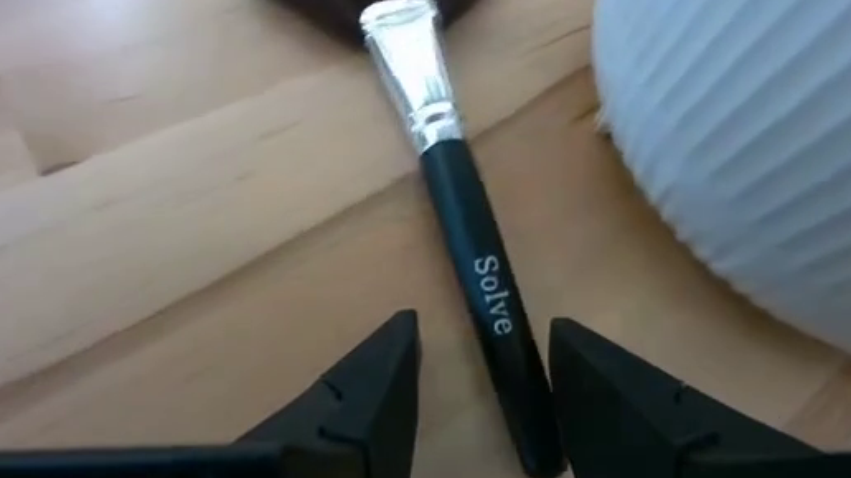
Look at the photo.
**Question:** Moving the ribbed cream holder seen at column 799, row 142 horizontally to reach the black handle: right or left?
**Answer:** left

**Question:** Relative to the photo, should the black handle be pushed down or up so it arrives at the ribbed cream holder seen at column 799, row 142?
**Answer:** up

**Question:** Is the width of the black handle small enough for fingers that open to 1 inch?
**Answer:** yes

